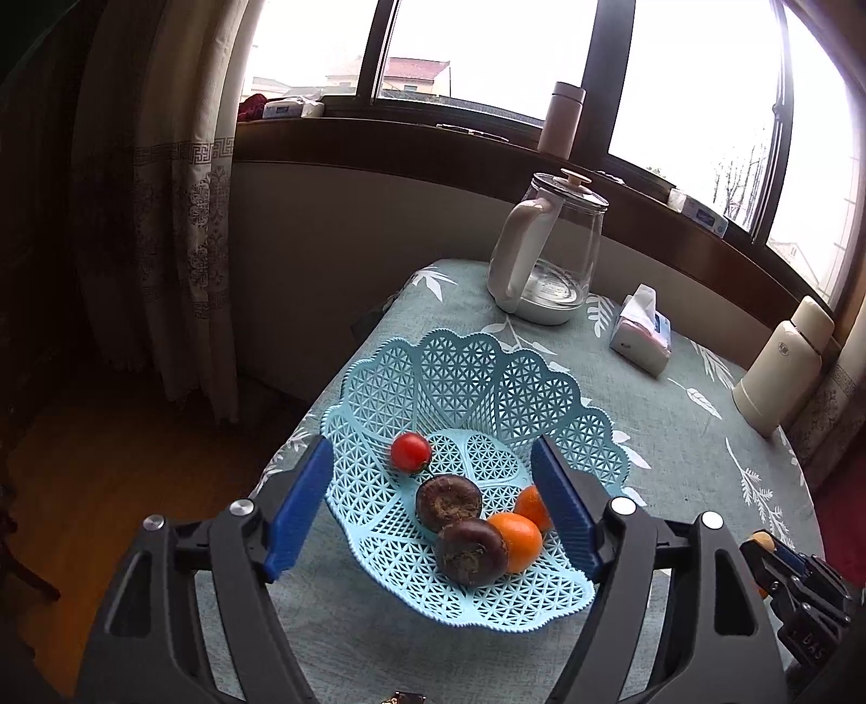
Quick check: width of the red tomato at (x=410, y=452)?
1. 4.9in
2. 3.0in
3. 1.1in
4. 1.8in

3

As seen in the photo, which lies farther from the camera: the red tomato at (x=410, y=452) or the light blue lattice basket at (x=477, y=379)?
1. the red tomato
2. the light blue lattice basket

2

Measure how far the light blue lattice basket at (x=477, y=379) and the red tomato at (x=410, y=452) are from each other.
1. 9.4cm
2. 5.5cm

1

